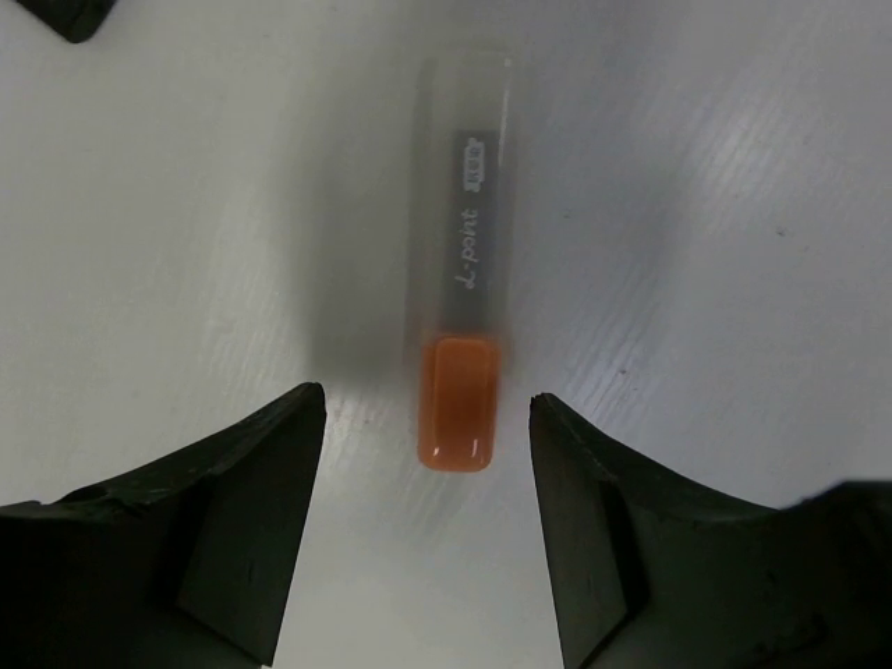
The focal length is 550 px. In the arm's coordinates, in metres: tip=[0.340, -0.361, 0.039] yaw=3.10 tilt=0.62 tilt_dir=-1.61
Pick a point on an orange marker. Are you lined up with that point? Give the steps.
Orange marker: pixel (463, 180)
Spot straight below the gripper: (425, 390)
Gap right in the image ≈ 0.010 m
Gap up in the image ≈ 0.058 m
Image right, in the arm's axes = (cos(yaw), sin(yaw)) = (cos(3.10), sin(3.10)) = (-0.999, 0.042)
Image up, in the arm's axes = (-sin(yaw), cos(yaw)) = (-0.042, -0.999)
Move = gap right × image right + gap up × image up = 0.010 × (-0.999, 0.042) + 0.058 × (-0.042, -0.999) = (-0.012, -0.058) m
New position = tip + move = (0.340, -0.361) + (-0.012, -0.058) = (0.328, -0.419) m
Distance to move = √((-0.012)² + (-0.058)²) = 0.059 m
Lined up (within 0.02 m)? 0.059 ≥ 0.02, so no
